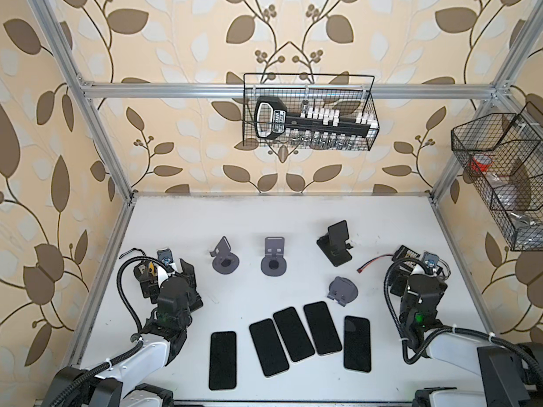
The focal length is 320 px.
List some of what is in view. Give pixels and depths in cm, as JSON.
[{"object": "green-cased phone", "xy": [222, 346], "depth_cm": 87.0}, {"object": "dark phone on left stand", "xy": [272, 355], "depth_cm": 85.2}, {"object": "aluminium frame post", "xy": [42, 1], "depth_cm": 76.7}, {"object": "black socket set holder", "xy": [272, 117], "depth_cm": 85.1}, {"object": "red capped item in basket", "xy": [480, 162], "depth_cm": 89.1}]
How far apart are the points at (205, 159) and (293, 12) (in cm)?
53.0
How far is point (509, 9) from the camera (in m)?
0.788
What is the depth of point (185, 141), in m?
1.091
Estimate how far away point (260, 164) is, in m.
1.162
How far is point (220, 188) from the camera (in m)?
1.245
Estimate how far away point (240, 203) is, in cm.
122.0
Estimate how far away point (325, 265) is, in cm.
104.0
